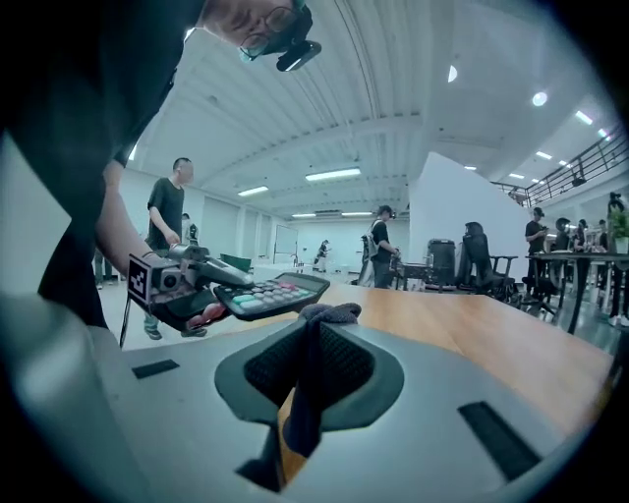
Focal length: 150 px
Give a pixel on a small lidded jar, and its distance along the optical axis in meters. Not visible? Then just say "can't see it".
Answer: can't see it
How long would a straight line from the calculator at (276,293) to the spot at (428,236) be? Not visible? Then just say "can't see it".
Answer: 3.48m
